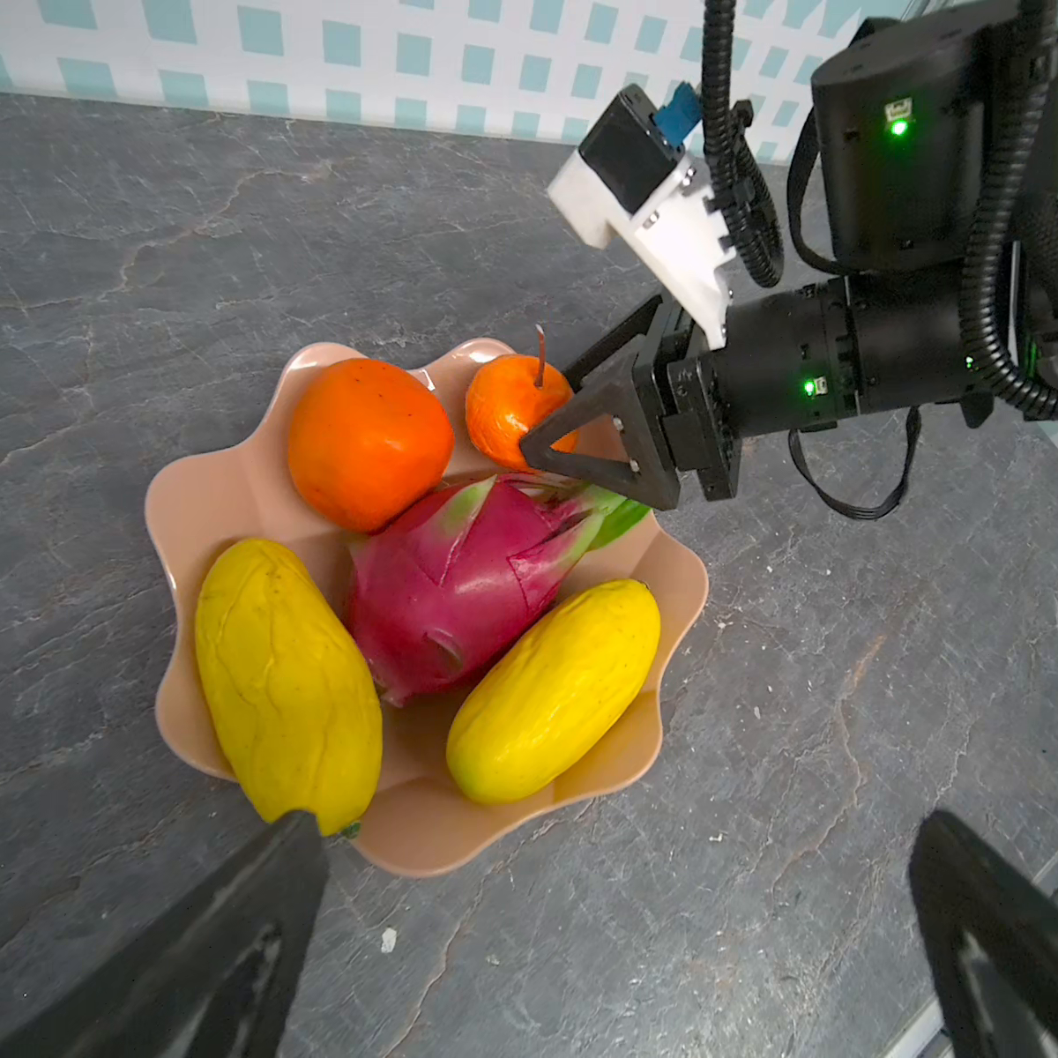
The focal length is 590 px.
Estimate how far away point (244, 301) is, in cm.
38.5
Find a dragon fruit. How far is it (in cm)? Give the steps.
Location: (459, 575)
Opposite edges: (442, 490), (530, 625)
Size in the image = √((530 − 442)² + (625 − 490)²) = 161 px
Physical size ≈ 6.8 cm
Depth = focal length × physical size ÷ size in the image = 590 × 6.8 ÷ 161 = 24.9 cm
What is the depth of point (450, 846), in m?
0.22
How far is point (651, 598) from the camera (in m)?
0.30
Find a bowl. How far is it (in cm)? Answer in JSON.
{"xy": [219, 497], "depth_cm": 26.6}
